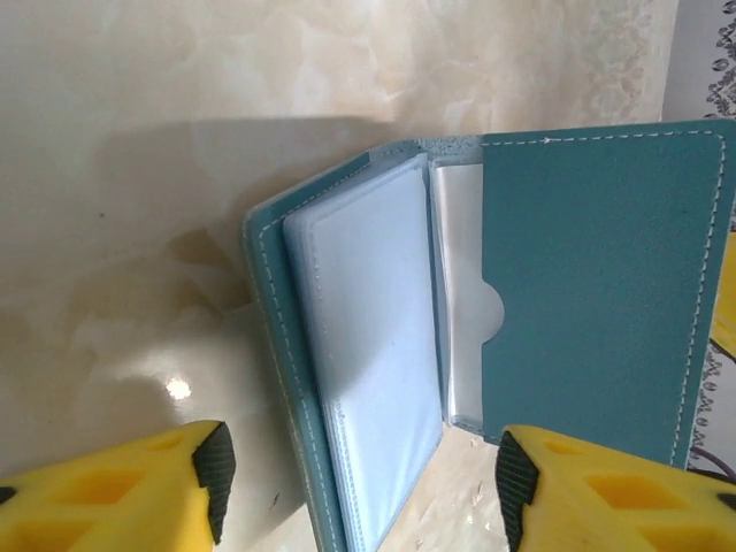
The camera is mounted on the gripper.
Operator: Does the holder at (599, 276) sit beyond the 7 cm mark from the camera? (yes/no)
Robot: yes
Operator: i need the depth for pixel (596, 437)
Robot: Looks like 13.2 cm.
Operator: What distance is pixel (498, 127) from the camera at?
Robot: Maybe 19.3 cm.
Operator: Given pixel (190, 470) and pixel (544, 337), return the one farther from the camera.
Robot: Pixel (544, 337), I'd say.
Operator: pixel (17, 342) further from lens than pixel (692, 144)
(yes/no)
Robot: no
